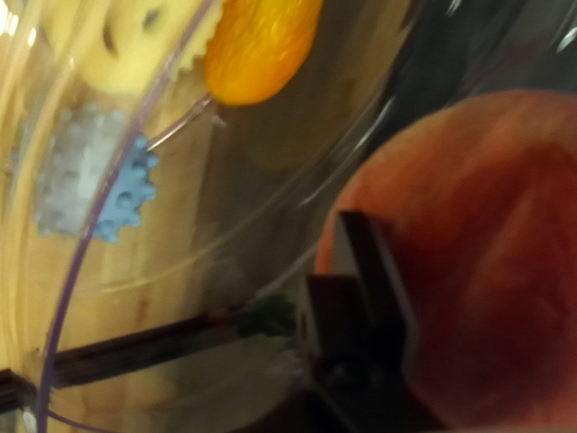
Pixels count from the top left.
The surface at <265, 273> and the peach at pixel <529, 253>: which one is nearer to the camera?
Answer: peach at pixel <529, 253>
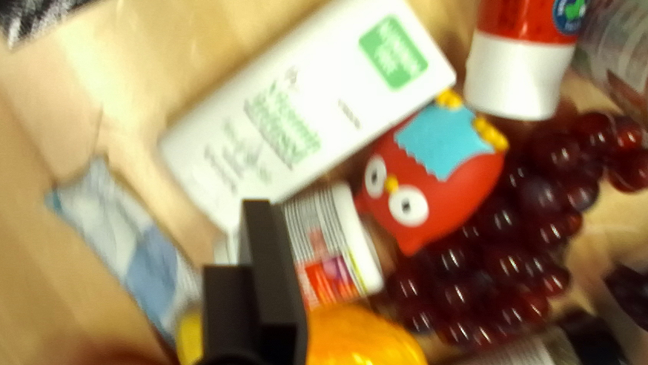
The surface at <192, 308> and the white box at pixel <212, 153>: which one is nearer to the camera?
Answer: white box at pixel <212, 153>
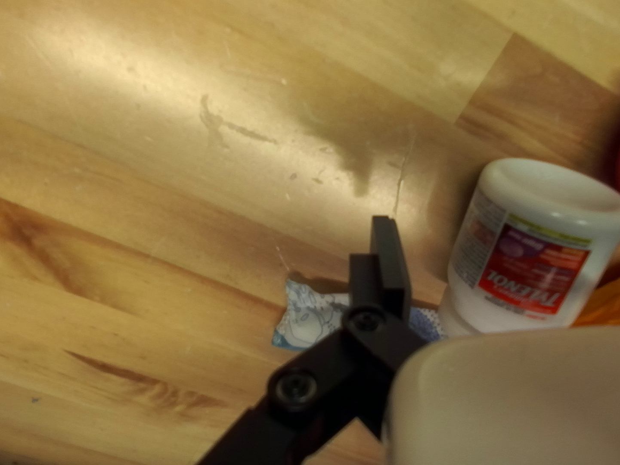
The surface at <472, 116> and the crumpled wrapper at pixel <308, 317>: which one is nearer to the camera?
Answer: surface at <472, 116>
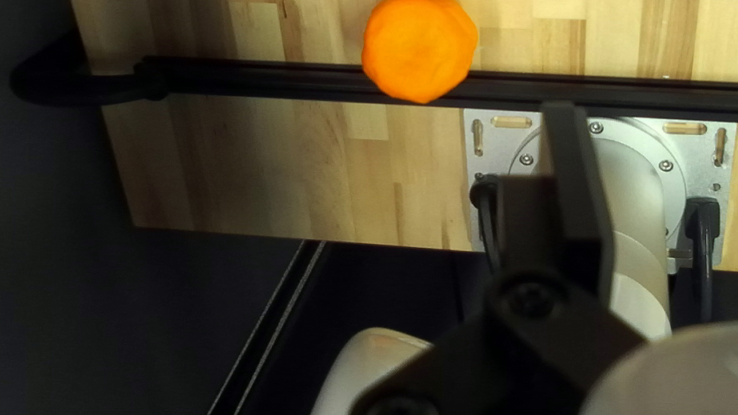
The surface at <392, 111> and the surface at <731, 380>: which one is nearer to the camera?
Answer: surface at <731, 380>
